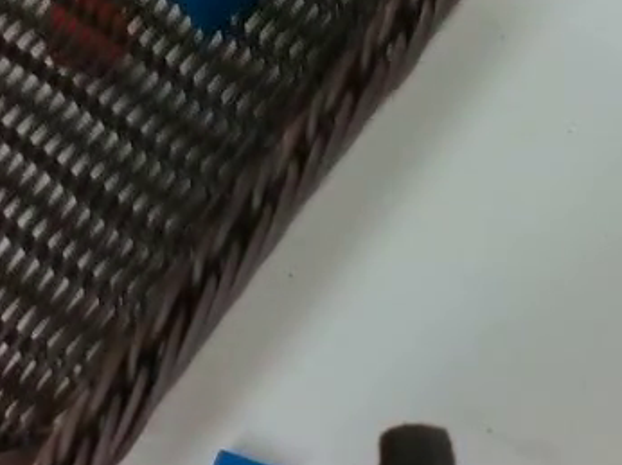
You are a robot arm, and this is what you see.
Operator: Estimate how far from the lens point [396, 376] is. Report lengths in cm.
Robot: around 45.4 centimetres
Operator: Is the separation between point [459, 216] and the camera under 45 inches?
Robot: yes
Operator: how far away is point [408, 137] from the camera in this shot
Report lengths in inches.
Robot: around 19.7 inches
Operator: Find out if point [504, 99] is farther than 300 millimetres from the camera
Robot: yes
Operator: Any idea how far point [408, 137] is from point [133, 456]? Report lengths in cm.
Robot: around 18.6 centimetres
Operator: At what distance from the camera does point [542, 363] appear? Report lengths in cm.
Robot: around 45.6 centimetres
